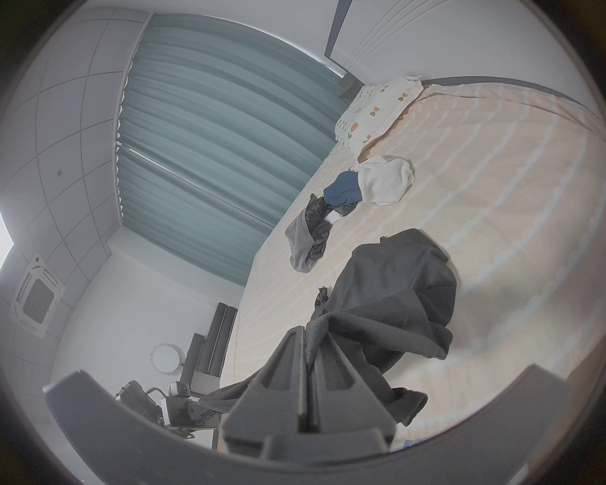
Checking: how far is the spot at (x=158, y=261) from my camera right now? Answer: 229 cm.
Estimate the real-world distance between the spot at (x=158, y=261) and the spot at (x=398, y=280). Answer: 339 cm.
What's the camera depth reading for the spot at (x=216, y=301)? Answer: 261 cm.
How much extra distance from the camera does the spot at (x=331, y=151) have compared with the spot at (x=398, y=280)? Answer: 86 cm.
